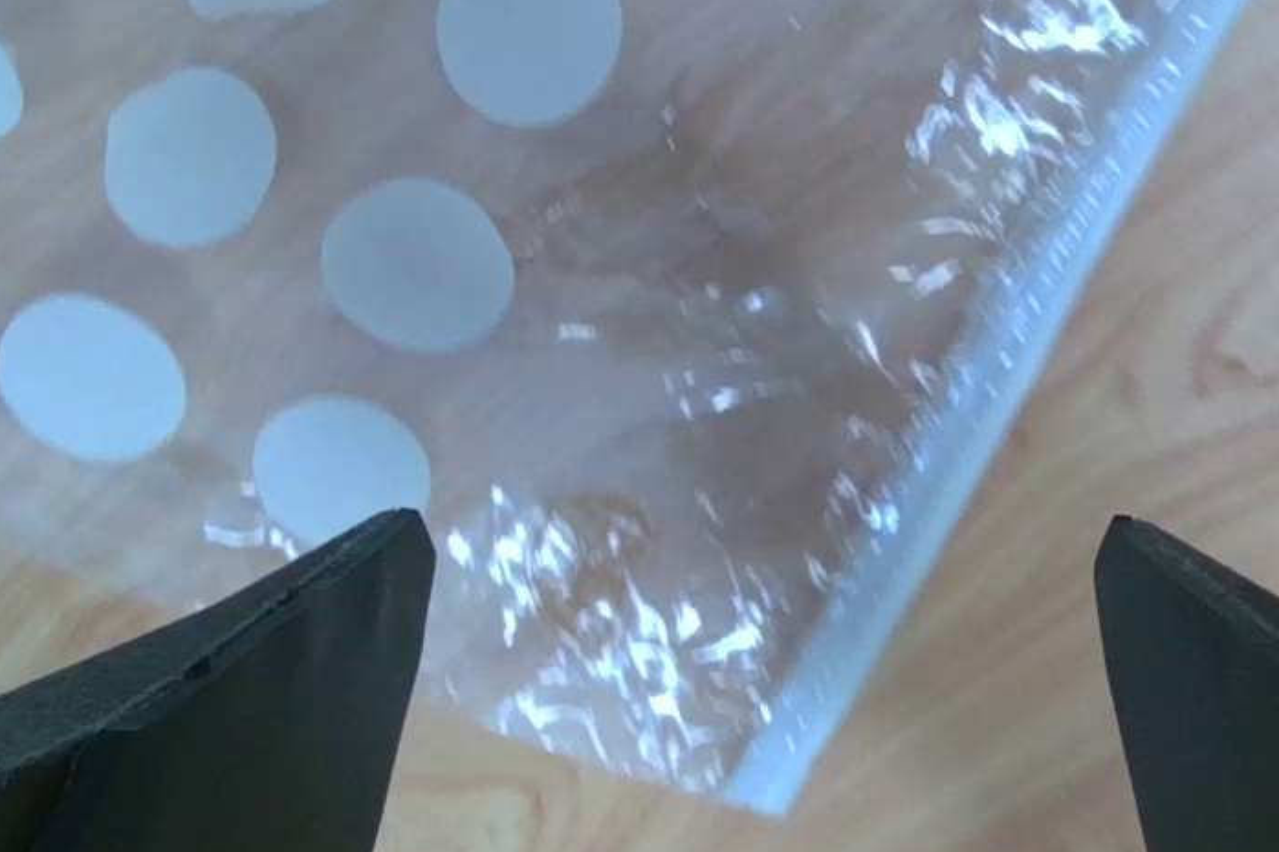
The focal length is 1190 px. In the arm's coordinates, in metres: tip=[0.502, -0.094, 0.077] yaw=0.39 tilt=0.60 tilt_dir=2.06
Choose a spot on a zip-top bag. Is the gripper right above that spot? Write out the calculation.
Zip-top bag: at (490, 226)
Going straight down, the gripper lands at: (789, 412)
Gap right in the picture ≈ -0.051 m
Gap up in the picture ≈ 0.032 m
Picture right, in the arm's axes = (cos(yaw), sin(yaw)) = (cos(0.39), sin(0.39)) = (0.925, 0.380)
Picture up, in the arm's axes = (-sin(yaw), cos(yaw)) = (-0.380, 0.925)
Move = gap right × picture right + gap up × picture up = -0.051 × (0.925, 0.380) + 0.032 × (-0.380, 0.925) = (-0.059, 0.010) m
New position = tip + move = (0.502, -0.094) + (-0.059, 0.010) = (0.443, -0.084) m
Length of the move = √((-0.059)² + 0.010²) = 0.060 m
Lined up (within 0.02 m)? 0.060 ≥ 0.02, so no
